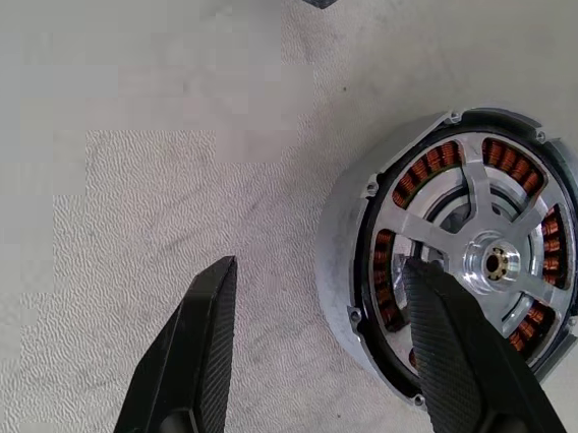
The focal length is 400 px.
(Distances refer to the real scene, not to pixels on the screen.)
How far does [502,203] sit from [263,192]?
0.07 metres

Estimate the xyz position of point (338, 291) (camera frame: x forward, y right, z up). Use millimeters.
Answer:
(111, 14, -20)

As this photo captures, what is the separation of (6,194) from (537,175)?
0.16 metres

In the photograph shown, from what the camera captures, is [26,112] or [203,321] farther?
[26,112]

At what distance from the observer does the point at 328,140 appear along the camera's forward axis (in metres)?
0.14

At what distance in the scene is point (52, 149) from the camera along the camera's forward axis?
0.371 ft

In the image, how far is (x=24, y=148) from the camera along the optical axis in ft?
0.36

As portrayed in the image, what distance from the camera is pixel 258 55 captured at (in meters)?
0.13

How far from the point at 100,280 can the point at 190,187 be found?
39mm

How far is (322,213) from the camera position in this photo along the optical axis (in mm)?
136

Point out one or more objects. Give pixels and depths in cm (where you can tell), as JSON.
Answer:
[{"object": "motor housing", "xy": [443, 262]}, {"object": "spoked rotor", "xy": [479, 247], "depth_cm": 11.5}]

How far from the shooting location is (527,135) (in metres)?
0.12

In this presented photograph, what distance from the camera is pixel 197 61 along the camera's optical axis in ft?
0.41

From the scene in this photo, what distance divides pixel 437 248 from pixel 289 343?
2.29 inches

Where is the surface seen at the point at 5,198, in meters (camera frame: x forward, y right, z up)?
(0.110, -0.081, 0.005)

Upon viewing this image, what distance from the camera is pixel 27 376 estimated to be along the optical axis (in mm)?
114

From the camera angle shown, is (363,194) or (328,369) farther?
(328,369)

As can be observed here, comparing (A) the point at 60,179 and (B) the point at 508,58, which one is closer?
(A) the point at 60,179
